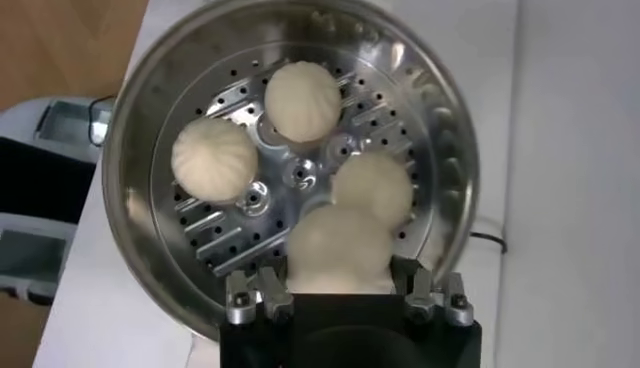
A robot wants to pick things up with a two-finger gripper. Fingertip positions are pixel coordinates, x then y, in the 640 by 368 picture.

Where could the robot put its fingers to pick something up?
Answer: [[257, 105], [347, 109]]

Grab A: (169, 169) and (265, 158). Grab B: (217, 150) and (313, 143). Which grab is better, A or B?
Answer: A

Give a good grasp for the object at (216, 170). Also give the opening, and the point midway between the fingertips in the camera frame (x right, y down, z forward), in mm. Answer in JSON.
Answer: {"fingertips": [[180, 196], [252, 128]], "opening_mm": 90, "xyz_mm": [-98, -22, 301]}

